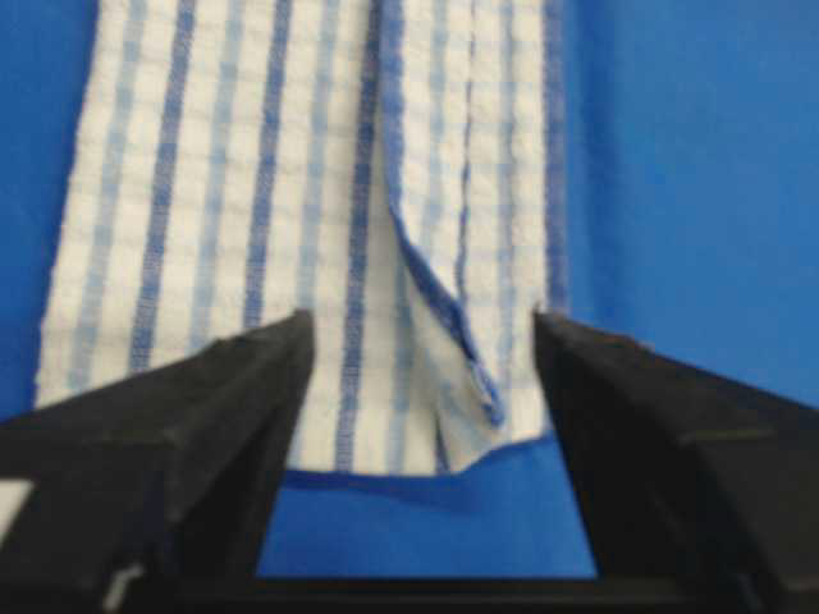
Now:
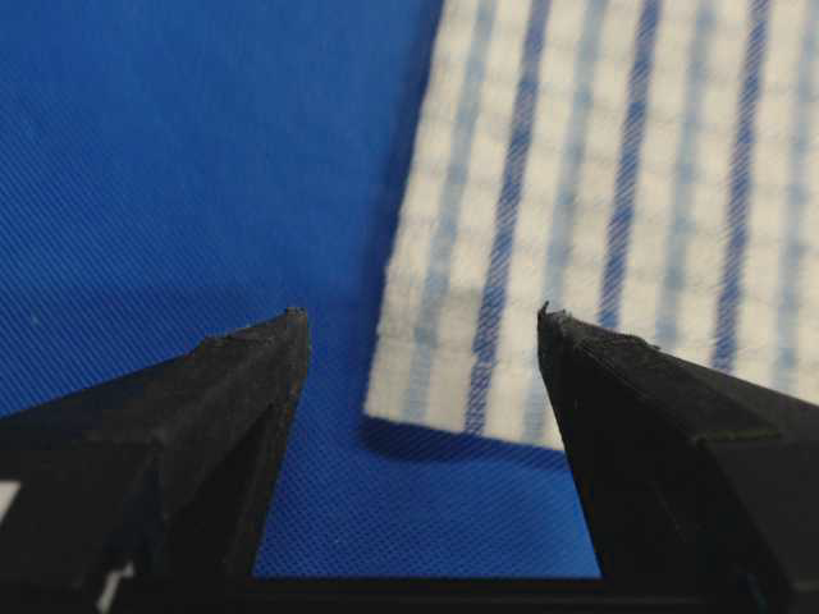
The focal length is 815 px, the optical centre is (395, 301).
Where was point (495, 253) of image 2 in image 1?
[143, 300]
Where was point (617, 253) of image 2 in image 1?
[255, 288]
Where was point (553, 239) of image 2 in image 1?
[196, 283]
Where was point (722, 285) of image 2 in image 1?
[347, 307]
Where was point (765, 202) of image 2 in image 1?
[385, 232]
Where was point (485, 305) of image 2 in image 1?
[135, 346]
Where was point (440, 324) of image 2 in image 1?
[93, 368]
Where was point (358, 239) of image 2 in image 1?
[21, 301]
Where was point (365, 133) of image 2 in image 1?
[24, 206]
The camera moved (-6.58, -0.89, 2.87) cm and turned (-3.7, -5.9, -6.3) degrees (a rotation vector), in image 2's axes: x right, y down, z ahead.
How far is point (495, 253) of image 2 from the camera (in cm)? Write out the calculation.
Same point in image 1: (143, 300)
Lens distortion: small
With the camera's turn undone = (143, 300) rotated by (3.7, 5.9, 6.3) degrees = (236, 226)
Parallax in x = 236 - 495 = -259 px
Pixels from centre = 236 - 395 = -159 px
Depth = (focal length * move right - pixels from centre * move ahead) / parallax = (815 * (-6.58) - (-159) * 2.87) / (-259) = (-5362.7 - (-456.33)) / (-259) = -4906.37 / (-259) = 18.9 cm
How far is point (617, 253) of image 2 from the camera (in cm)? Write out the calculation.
Same point in image 1: (255, 288)
Lens distortion: small
With the camera's turn undone = (255, 288) rotated by (3.7, 5.9, 6.3) degrees = (345, 225)
Parallax in x = 345 - 617 = -272 px
Pixels from centre = 345 - 395 = -50 px
Depth = (focal length * move right - pixels from centre * move ahead) / parallax = (815 * (-6.58) - (-50) * 2.87) / (-272) = (-5362.7 - (-143.5)) / (-272) = -5219.2 / (-272) = 19.2 cm
